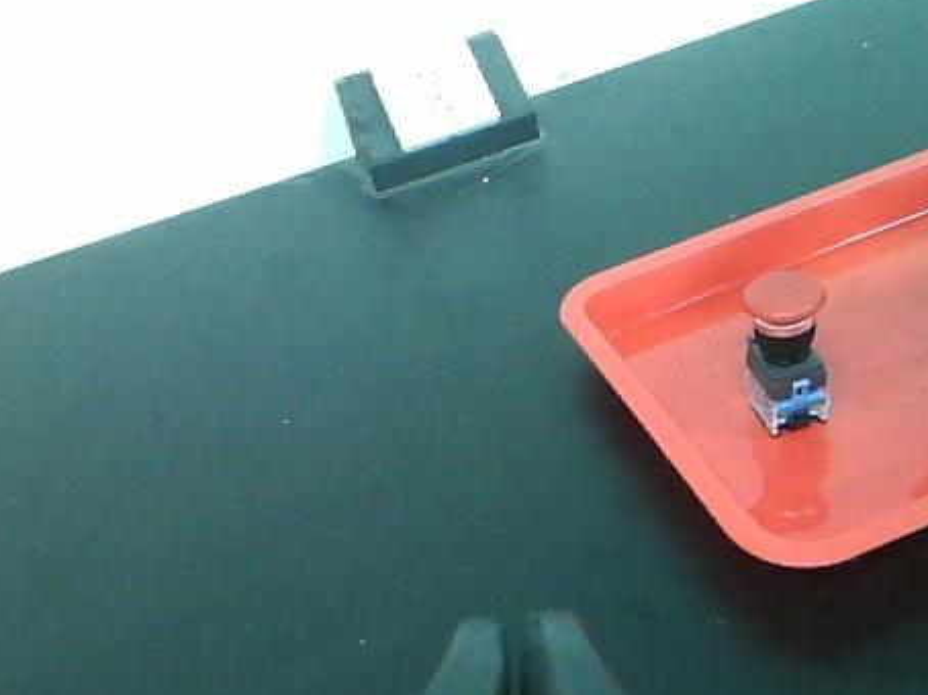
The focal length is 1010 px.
What does the red cap at (781, 301) measure across?
a: 71mm
b: 8mm
c: 17mm
d: 35mm
d

From the camera, how far is the red cap at (781, 301)?
a: 163mm
b: 471mm
c: 277mm
b

